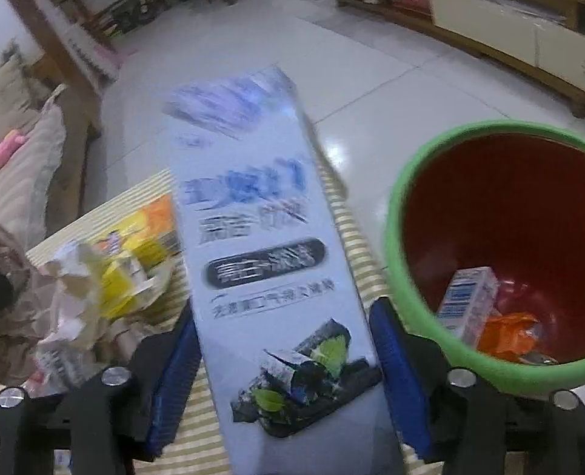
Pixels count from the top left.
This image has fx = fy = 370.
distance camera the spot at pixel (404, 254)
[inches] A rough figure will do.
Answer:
11
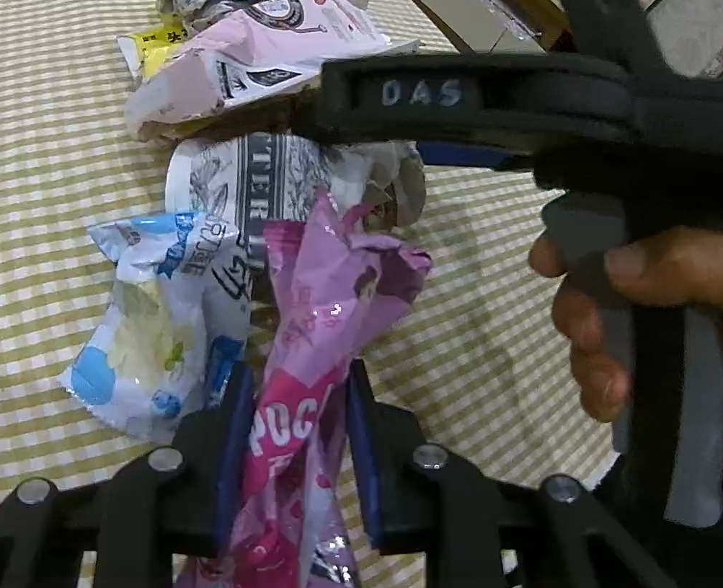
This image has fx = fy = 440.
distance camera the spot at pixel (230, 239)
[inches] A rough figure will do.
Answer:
6
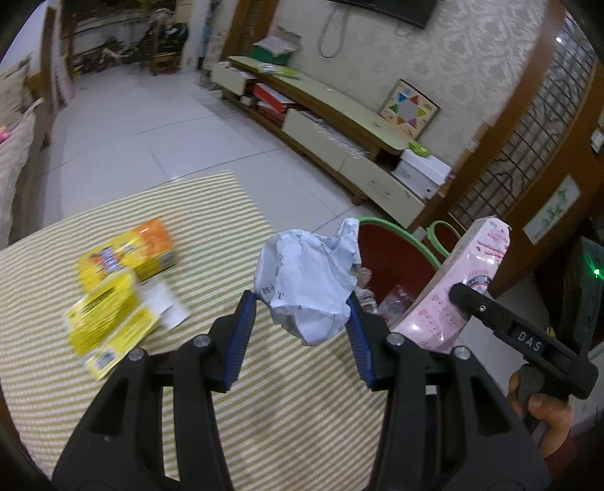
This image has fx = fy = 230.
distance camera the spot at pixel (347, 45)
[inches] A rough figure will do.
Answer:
45
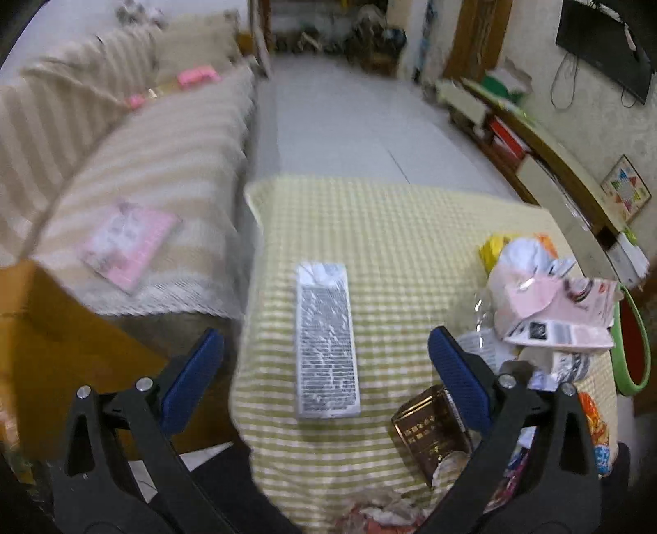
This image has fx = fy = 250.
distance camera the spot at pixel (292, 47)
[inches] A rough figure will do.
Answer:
115
